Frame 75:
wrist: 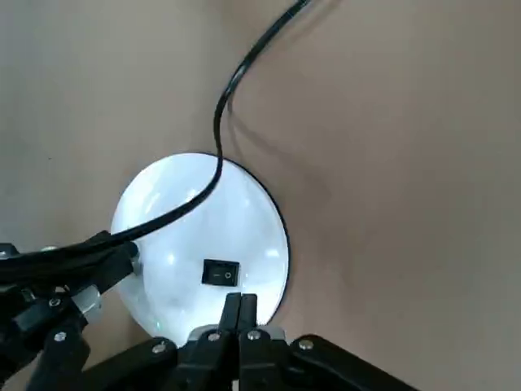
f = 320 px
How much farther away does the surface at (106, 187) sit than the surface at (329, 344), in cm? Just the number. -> 15.2
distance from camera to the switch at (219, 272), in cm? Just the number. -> 20.3
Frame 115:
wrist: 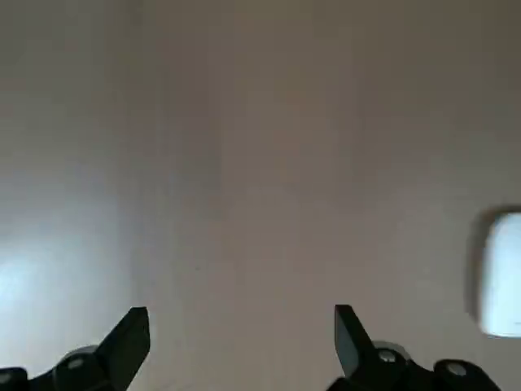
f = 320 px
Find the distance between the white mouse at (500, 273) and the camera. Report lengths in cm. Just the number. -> 25.4
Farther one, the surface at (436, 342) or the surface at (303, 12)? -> surface at (436, 342)
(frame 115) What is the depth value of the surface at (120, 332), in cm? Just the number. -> 11.5
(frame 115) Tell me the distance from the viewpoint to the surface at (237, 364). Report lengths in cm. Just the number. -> 30.1
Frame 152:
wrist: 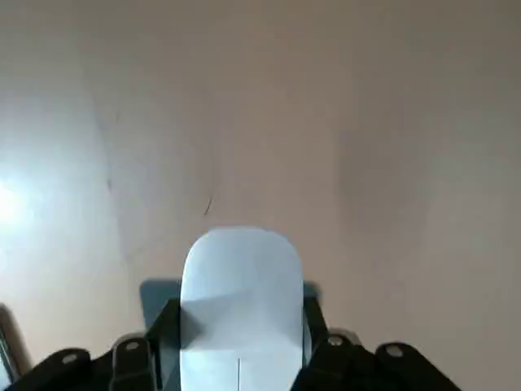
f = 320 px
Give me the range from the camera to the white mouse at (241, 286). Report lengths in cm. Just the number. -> 14.3
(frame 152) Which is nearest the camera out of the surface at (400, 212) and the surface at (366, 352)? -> surface at (366, 352)
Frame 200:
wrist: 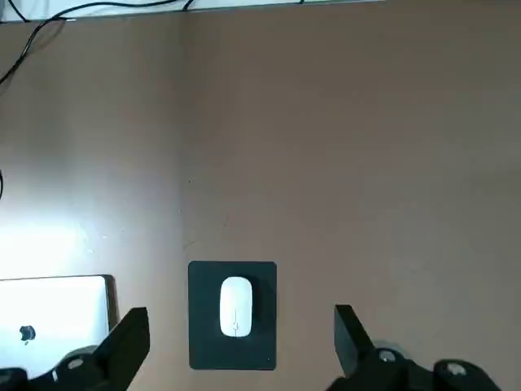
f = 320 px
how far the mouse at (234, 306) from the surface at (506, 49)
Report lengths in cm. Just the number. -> 65.8
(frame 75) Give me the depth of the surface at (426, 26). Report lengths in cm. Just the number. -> 17.6
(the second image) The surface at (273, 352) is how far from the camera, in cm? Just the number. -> 29.6
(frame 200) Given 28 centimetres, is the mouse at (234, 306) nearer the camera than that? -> No
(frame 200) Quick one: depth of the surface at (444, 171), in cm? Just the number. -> 56.4
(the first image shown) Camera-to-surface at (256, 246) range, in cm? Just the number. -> 20.0
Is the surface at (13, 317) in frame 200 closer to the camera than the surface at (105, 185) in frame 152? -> No
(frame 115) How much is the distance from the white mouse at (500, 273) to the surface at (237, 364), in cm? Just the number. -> 24.3
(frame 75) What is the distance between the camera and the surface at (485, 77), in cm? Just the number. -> 16.7
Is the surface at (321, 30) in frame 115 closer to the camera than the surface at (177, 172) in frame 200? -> Yes
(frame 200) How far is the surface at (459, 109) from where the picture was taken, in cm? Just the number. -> 55.8
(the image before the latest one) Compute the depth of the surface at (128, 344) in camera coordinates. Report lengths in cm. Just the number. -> 10.4
